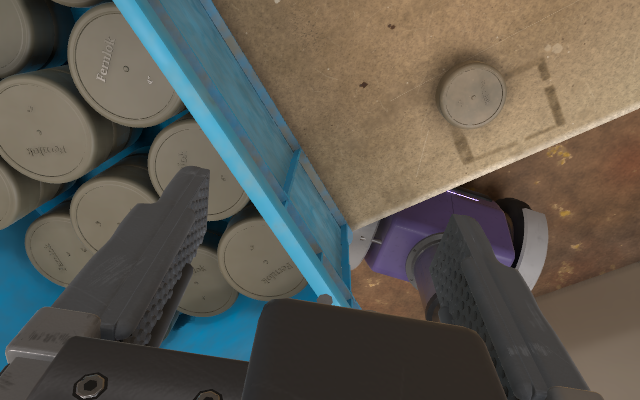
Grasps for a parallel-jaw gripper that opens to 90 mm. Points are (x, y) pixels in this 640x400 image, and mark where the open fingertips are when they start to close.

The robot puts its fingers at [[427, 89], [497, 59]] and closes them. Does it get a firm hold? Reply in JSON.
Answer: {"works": true}

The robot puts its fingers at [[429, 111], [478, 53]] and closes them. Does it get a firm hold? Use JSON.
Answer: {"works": true}

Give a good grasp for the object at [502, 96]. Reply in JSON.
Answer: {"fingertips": [[446, 124], [490, 61]]}

